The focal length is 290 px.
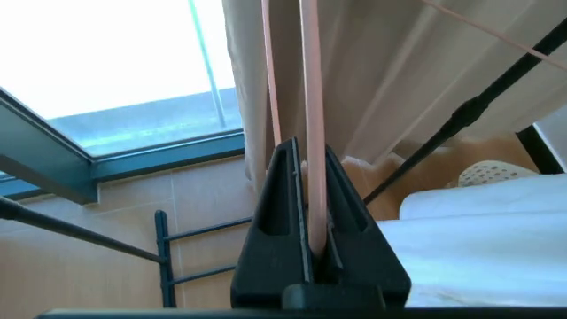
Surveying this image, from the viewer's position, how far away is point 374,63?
698 millimetres

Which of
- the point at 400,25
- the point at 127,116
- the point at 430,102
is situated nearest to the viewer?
the point at 400,25

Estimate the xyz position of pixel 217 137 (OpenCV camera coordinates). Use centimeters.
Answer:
(-29.2, -10.7, 133.1)

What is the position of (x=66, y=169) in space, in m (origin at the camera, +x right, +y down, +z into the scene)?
(-0.836, 0.033, 1.118)

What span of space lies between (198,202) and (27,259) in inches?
26.00

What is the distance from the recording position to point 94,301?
1031 millimetres

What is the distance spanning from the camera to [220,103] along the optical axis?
3.919ft

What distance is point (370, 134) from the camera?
1059 mm

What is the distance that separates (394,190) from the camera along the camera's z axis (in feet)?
4.118

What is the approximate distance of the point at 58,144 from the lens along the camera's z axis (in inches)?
43.84

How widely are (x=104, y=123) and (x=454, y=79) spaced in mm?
1253

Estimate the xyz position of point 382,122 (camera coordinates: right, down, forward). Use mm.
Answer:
(342, -130, 976)

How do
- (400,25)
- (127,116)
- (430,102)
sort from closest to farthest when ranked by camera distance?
(400,25) → (430,102) → (127,116)

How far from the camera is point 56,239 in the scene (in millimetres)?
1135

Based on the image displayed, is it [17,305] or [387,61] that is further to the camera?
[17,305]

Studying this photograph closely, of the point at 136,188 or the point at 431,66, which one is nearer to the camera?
the point at 431,66

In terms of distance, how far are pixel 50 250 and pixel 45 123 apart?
488 mm

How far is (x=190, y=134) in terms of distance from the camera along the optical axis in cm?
131.1

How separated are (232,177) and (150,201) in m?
0.362

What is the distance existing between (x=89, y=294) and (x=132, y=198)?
0.381 m

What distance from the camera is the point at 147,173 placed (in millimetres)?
1284

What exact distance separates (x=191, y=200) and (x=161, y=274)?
308 mm

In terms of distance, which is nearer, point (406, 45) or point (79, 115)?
point (406, 45)
